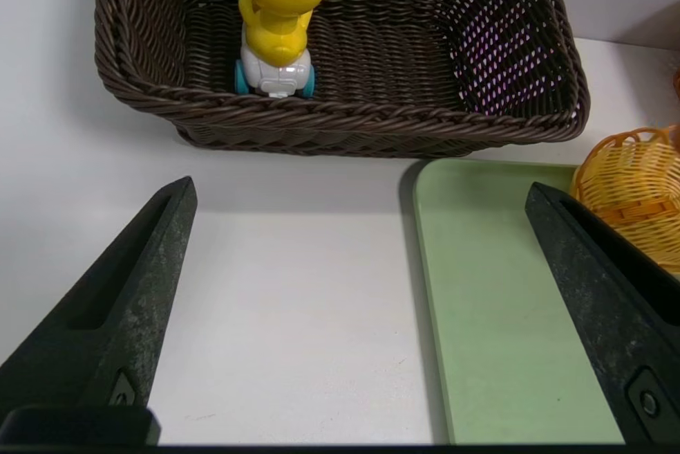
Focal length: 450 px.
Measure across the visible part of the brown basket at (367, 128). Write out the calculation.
Physical size ≈ 29.9 cm
Edges: (94, 57), (579, 57)
Size in the image = 579 − 94 = 485 px
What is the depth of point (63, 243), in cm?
28.1
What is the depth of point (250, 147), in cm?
32.3
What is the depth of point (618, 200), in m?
0.370
